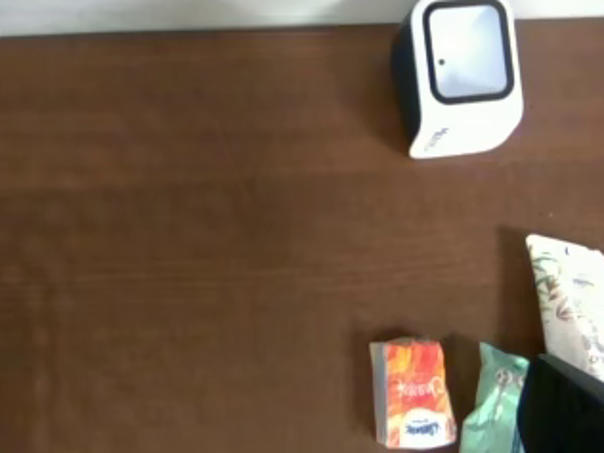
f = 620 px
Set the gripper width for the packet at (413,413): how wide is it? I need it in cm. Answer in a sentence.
The true width of the packet at (413,413) is 5.4 centimeters.
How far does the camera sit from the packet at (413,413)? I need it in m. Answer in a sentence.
The z-distance from the camera to the packet at (413,413) is 0.459 meters.
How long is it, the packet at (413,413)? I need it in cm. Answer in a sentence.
The longest visible dimension of the packet at (413,413) is 7.8 centimeters.
